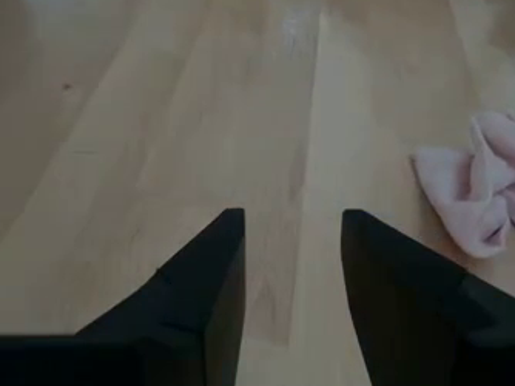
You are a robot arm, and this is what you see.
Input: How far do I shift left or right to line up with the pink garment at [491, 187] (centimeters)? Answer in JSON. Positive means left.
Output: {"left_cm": -13.3}
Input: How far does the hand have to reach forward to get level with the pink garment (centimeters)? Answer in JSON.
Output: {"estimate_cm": 17.5}
